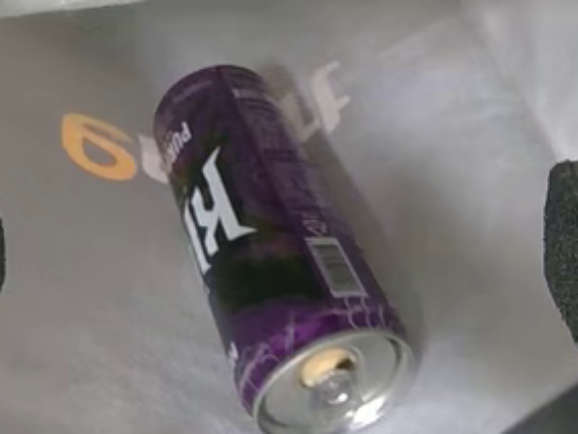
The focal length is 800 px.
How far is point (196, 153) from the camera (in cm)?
31.5
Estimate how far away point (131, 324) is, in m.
0.28
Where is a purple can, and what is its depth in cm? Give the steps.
Location: (281, 251)
Edge pixels: (204, 288), (339, 220)
Size in pixels = sqrt((339 - 204)**2 + (288 - 220)**2) = 151 px
Real size ~ 5.2 cm
Distance from the camera = focal length * real size / size in pixels = 800 * 5.2 / 151 = 27.5 cm
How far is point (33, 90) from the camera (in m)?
0.36
